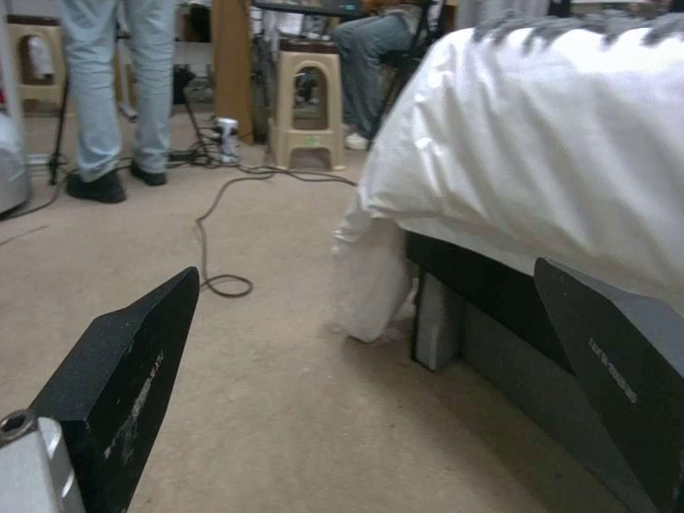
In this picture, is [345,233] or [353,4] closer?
[345,233]

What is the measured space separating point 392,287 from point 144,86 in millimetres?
1159

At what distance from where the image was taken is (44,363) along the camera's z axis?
2.712ft

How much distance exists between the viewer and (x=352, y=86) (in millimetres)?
2205

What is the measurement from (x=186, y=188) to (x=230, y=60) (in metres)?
0.654

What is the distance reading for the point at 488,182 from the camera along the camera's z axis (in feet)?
2.011

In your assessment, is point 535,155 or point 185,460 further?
point 185,460

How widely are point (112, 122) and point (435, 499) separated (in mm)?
1364

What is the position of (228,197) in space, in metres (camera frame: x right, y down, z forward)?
(-0.422, -0.165, 1.576)

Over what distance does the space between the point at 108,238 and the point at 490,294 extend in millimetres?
1086

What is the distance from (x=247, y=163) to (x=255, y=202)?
37.3cm

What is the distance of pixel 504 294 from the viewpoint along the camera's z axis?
2.364 feet

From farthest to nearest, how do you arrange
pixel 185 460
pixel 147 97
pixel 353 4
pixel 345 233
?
pixel 353 4, pixel 147 97, pixel 345 233, pixel 185 460

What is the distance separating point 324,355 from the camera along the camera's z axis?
93.4cm

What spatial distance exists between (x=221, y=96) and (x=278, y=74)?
43.7 cm

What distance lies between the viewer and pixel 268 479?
2.231 feet

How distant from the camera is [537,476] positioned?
718 mm

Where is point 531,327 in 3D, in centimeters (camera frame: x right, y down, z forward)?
(31.0, 8.7, 69.8)

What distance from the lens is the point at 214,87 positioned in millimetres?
2081

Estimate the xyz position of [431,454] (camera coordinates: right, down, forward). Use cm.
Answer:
(15.5, 25.9, 73.4)

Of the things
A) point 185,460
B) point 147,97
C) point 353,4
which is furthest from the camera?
point 353,4

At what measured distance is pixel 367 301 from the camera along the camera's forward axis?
0.883 metres

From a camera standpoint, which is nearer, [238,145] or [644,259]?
[644,259]
